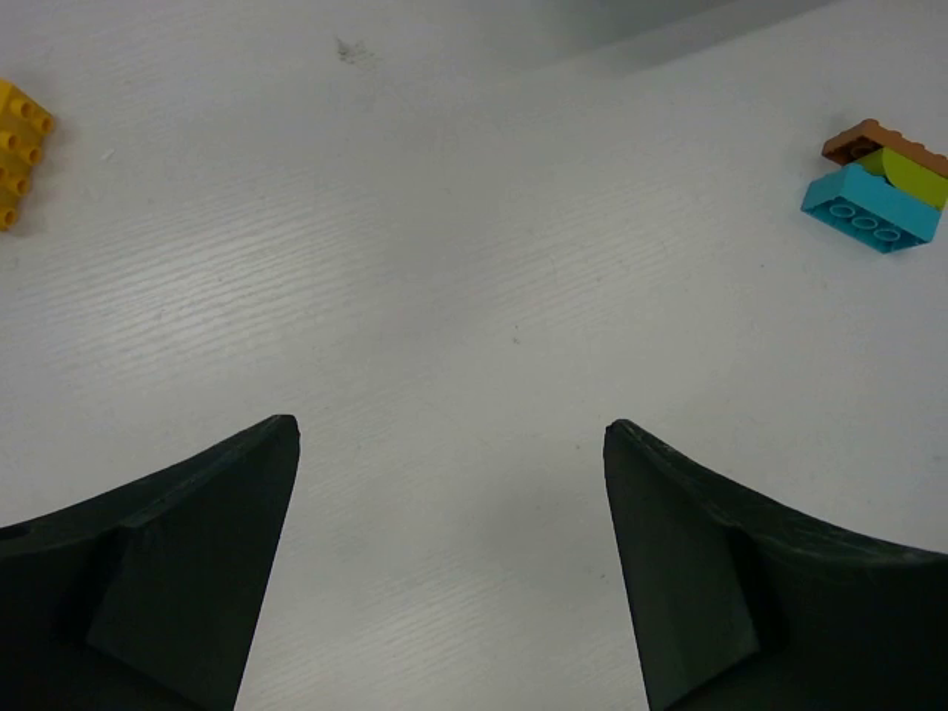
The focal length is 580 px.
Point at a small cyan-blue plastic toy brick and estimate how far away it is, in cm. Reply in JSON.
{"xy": [853, 200], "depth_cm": 31.7}
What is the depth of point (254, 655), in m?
0.293
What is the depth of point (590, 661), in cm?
31.9
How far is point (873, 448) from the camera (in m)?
0.348
